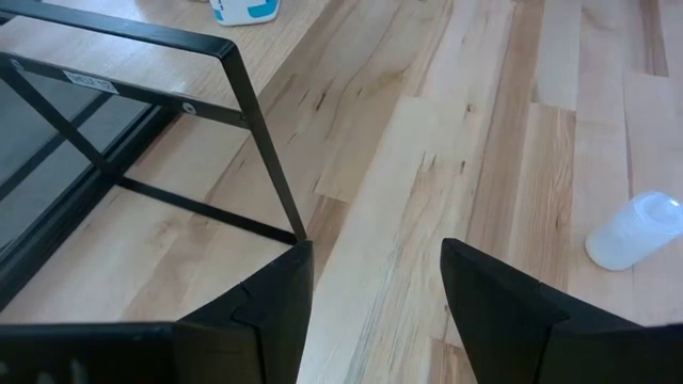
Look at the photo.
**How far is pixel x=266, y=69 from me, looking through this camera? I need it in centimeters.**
The camera is 18 cm from pixel x=266, y=69.

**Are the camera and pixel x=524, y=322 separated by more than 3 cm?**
Yes.

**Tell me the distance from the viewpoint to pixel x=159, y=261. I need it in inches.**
Depth: 11 in.

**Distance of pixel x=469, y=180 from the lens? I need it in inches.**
That's 12 in.

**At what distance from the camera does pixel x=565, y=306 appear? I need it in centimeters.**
About 6 cm.

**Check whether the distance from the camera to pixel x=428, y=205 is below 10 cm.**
No.

